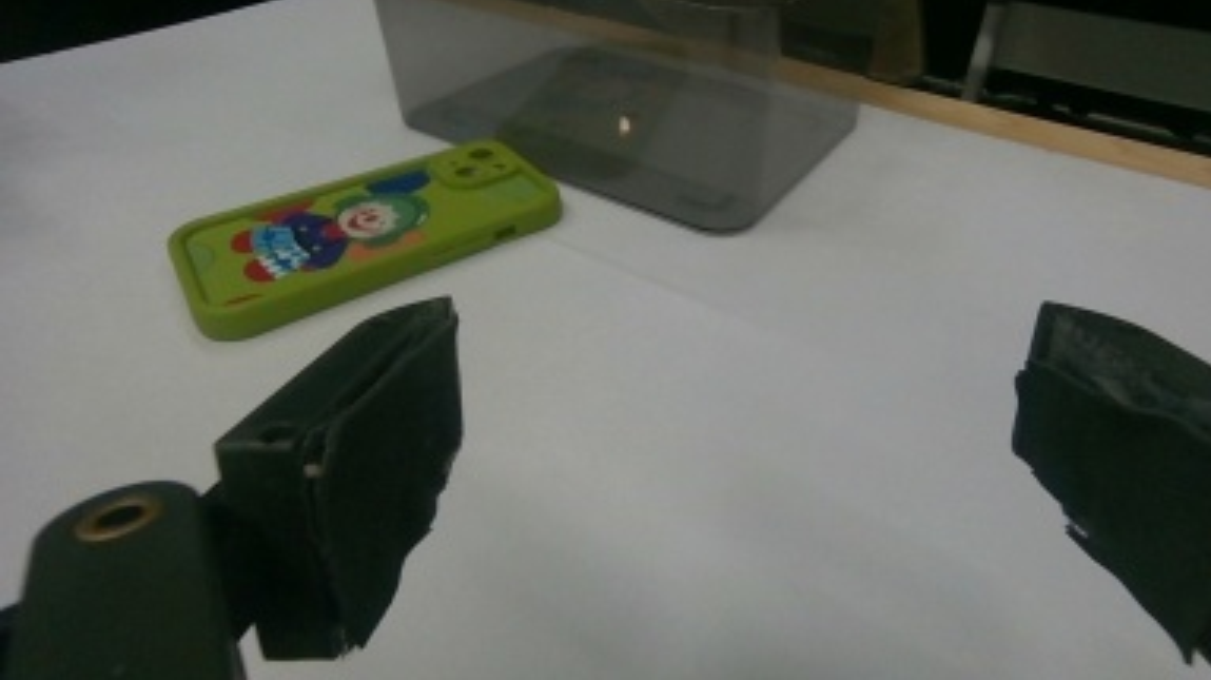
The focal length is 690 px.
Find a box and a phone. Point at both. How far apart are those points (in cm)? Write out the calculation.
Box: pixel (592, 42), depth ≈ 28.6 cm
Phone: pixel (298, 251), depth ≈ 27.3 cm
Gap in the image plane ≈ 14.5 cm
Depth gap = 28.6 − 27.3 = 1.3 cm
Straight-line distance = √(gap in the image plane² + depth gap²) = √(14.5² + 1.3²) = 14.6 cm
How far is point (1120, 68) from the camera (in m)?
1.429
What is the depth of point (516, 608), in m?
0.173
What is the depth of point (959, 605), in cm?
17.6
